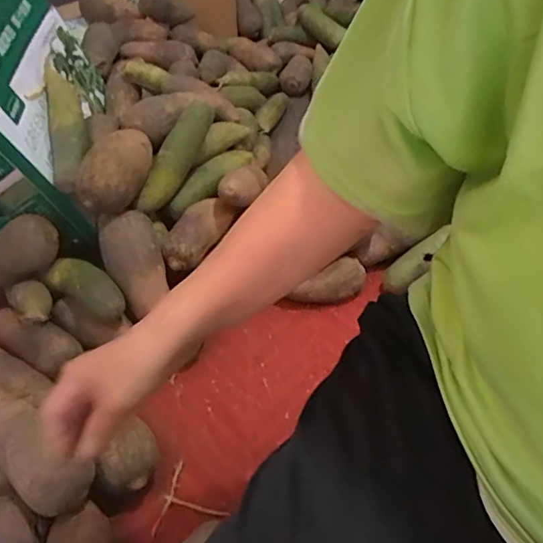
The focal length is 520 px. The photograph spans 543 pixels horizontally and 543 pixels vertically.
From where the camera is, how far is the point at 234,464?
2.208ft

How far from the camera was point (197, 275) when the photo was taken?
0.40 metres

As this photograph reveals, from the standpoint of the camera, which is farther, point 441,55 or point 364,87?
point 364,87

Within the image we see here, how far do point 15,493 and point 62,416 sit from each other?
0.24 m

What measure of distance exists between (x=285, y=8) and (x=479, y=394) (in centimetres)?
165.8

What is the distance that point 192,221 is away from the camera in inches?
31.26

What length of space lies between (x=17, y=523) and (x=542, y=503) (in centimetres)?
52.2

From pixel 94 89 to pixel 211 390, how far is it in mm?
645

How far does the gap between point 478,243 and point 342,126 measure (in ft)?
0.39

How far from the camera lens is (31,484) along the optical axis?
21.39 inches

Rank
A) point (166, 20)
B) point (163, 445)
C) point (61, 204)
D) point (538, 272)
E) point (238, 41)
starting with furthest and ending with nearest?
point (238, 41) → point (166, 20) → point (61, 204) → point (163, 445) → point (538, 272)

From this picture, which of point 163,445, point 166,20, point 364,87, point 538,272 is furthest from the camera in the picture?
point 166,20

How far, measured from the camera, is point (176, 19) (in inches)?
49.53

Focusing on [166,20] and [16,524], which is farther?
[166,20]

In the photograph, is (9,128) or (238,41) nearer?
(9,128)

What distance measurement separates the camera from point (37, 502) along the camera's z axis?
0.54 meters

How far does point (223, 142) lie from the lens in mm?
913

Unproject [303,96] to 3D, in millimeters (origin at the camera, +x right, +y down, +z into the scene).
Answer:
(81, -436, 1280)

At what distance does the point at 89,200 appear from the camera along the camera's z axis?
72.6 centimetres

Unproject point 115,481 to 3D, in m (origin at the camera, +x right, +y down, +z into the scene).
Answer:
(-0.179, 0.240, 0.595)

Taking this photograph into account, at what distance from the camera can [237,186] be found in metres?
0.76

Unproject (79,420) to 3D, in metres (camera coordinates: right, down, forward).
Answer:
(-0.151, 0.116, 0.406)

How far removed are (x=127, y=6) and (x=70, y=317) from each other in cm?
101.9
